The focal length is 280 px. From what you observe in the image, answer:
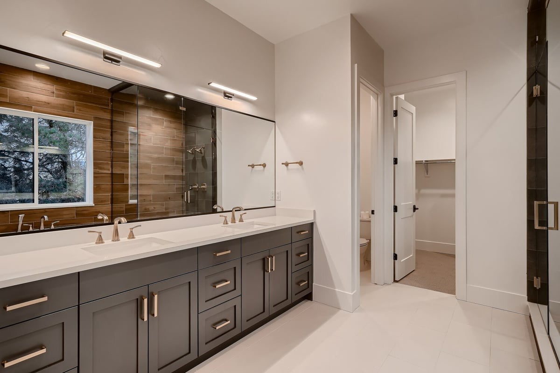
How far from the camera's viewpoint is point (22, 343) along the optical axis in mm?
1169

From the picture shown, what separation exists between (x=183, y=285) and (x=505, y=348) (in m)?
2.35

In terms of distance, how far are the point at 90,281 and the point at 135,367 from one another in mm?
563

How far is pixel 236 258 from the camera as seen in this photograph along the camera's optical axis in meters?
2.10

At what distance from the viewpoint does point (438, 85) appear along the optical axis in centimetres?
309

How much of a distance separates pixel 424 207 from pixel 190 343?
4.55 m

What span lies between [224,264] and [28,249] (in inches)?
43.3

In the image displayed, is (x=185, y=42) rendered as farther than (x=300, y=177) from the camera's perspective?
No

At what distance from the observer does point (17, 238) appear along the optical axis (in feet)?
4.95

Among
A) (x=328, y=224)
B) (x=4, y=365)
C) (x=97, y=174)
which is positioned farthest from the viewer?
(x=328, y=224)

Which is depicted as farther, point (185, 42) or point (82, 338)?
point (185, 42)

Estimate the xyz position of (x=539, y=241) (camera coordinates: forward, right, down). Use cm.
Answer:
(248, 227, 48)

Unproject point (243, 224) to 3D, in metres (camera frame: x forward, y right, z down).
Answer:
(2.67, -0.35, 0.36)

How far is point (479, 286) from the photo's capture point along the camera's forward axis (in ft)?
9.27

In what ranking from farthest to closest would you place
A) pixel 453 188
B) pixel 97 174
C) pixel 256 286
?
1. pixel 453 188
2. pixel 256 286
3. pixel 97 174

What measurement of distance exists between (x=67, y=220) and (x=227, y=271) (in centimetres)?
104

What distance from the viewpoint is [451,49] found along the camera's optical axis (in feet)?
9.81

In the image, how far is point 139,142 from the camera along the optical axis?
2072mm

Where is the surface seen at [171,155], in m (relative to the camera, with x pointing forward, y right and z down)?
(2.27, -0.87, -0.25)

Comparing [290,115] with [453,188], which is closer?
[290,115]

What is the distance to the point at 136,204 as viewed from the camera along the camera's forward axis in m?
2.04

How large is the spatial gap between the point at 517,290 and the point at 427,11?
108 inches

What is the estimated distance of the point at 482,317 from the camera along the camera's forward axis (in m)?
2.55
